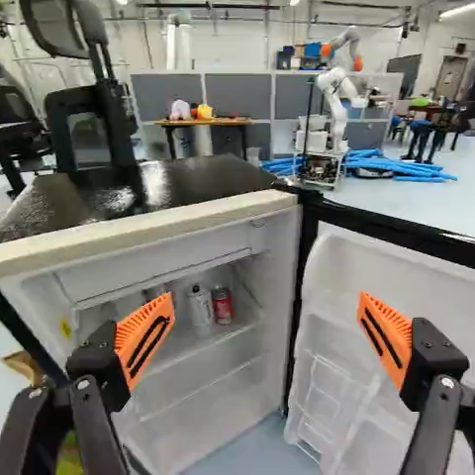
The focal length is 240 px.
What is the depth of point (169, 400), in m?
0.65
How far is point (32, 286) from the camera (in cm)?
29.2
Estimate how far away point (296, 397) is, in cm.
57.0
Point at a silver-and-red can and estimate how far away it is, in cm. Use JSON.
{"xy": [221, 296], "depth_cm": 62.3}
